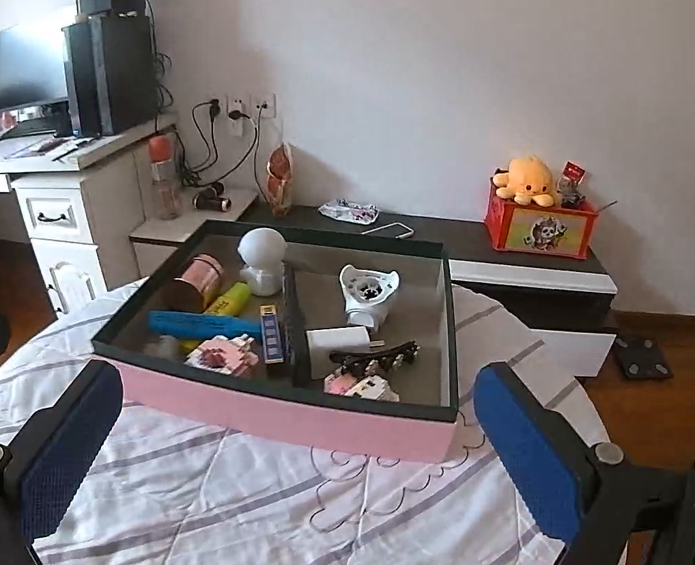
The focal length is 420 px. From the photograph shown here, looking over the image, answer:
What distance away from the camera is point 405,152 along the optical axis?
130.7cm

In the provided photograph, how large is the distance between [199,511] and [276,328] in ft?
0.58

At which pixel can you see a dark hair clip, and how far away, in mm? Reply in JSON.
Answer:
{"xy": [375, 356], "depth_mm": 334}

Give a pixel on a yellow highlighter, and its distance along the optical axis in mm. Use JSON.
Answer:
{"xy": [229, 299], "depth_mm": 409}

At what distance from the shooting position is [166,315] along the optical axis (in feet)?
1.16

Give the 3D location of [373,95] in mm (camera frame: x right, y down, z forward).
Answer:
(91, -578, 1222)

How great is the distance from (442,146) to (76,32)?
118.5 cm

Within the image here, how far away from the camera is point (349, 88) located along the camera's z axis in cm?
122.0

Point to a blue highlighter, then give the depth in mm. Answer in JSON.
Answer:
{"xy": [201, 325], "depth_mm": 357}

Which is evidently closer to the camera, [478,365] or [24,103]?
[478,365]

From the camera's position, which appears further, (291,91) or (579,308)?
(291,91)

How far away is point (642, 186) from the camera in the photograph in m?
1.24

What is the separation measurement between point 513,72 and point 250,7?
2.814ft

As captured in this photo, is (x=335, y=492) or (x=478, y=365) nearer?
(x=335, y=492)

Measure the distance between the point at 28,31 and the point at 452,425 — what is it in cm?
177.7

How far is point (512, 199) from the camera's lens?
1.15 m

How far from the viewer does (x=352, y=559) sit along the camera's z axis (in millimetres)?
219

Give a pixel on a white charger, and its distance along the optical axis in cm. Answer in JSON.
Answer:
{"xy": [341, 342], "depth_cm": 33.2}

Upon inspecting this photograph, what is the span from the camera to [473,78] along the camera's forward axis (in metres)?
1.16

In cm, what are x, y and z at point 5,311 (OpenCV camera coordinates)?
(-148.8, 16.5, 140.2)

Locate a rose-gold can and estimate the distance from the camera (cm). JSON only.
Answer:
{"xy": [198, 281], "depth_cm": 39.2}

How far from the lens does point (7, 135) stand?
1.20m

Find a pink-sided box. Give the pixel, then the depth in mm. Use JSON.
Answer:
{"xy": [290, 410], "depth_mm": 275}
